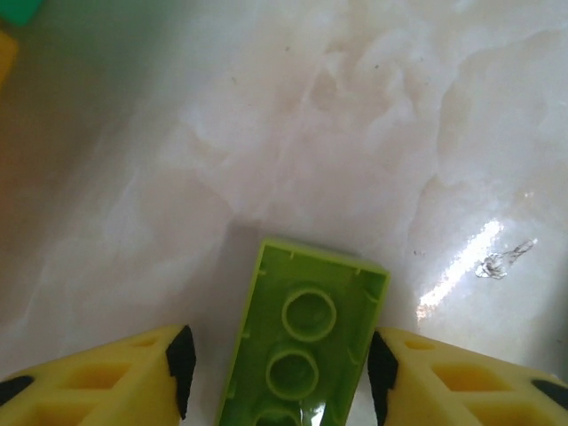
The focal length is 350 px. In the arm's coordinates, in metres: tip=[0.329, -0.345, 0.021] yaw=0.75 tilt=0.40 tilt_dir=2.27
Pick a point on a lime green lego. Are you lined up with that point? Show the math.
Lime green lego: at (311, 328)
Where the gripper would land: (281, 343)
Error right in the picture ≈ 0.008 m
Error up in the picture ≈ 0.007 m
Picture right, in the arm's axes = (cos(yaw), sin(yaw)) = (cos(0.75), sin(0.75)) = (0.732, 0.682)
Picture up, in the arm's axes = (-sin(yaw), cos(yaw)) = (-0.682, 0.732)
Move = error right × picture right + error up × picture up = 0.008 × (0.732, 0.682) + 0.007 × (-0.682, 0.732) = (0.001, 0.011) m
Target = tip + move = (0.329, -0.345) + (0.001, 0.011) = (0.330, -0.334) m
Length of the move = √(0.001² + 0.011²) = 0.011 m
Lined up (within 0.02 m)? 0.011 < 0.02, so yes
